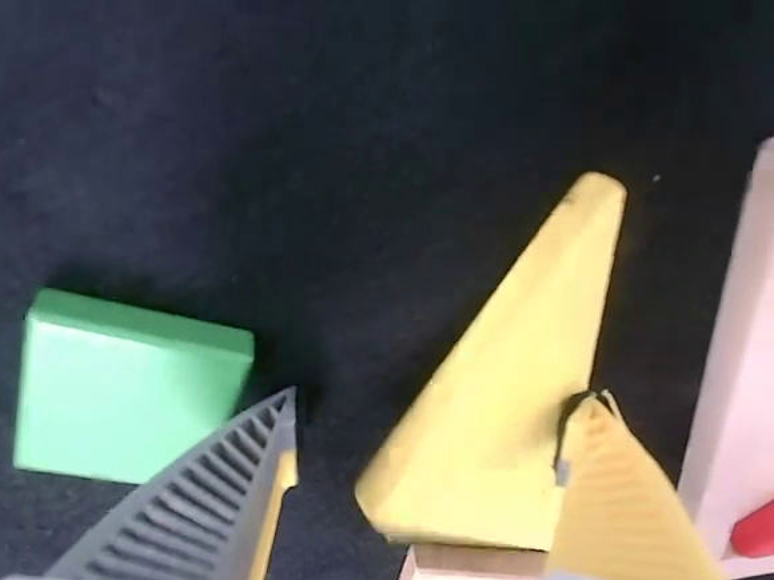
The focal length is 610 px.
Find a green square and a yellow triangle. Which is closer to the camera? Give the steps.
Green square: at (126, 386), depth ≈ 10.6 cm
Yellow triangle: at (461, 474), depth ≈ 13.9 cm
Compare the depths: 10.6 < 13.9
Closer: green square
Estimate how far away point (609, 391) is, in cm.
13.1
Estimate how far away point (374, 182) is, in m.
0.10
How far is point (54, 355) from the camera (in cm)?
10.1
